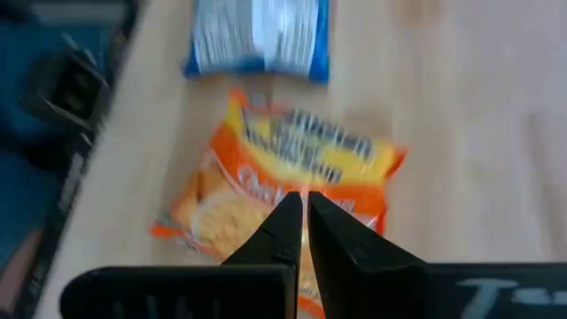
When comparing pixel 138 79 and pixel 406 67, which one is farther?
pixel 138 79

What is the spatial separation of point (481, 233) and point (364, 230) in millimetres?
148

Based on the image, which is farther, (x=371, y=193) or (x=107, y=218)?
(x=107, y=218)

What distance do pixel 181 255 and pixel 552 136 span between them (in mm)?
262

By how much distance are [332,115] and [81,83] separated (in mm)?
196

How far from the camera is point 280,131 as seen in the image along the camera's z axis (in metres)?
0.175

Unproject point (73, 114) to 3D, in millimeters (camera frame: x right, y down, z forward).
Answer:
(-158, -32, 218)

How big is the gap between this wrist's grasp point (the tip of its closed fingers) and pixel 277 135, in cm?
7.3

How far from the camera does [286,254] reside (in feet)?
0.204

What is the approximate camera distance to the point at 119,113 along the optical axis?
242 mm

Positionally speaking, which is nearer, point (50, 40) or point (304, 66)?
point (304, 66)

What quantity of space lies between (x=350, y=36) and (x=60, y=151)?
25.5cm

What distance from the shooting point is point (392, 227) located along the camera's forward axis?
185 millimetres

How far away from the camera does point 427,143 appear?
20.1 centimetres

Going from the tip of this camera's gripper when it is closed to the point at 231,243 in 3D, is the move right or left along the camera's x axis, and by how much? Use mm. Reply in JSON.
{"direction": "left", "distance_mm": 39}

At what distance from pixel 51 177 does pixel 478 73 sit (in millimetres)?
337

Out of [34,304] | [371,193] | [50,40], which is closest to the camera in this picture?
[371,193]

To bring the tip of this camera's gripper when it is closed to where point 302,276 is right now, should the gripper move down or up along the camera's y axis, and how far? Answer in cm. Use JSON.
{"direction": "down", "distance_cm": 4.7}

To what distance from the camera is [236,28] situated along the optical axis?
218 mm

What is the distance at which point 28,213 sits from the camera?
21.7 centimetres

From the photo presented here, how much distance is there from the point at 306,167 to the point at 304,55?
9.8 centimetres

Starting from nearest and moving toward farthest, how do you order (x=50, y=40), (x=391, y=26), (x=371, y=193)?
(x=371, y=193) → (x=391, y=26) → (x=50, y=40)

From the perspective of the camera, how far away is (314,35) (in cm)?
22.5

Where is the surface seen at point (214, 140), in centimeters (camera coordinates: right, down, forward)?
(-4.4, -1.1, 18.9)

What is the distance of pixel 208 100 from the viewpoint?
0.774 feet

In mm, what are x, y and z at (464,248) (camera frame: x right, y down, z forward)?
(111, 56, 175)

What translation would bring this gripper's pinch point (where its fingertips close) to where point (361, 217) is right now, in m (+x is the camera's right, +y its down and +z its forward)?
(0.034, 0.015, 0.054)
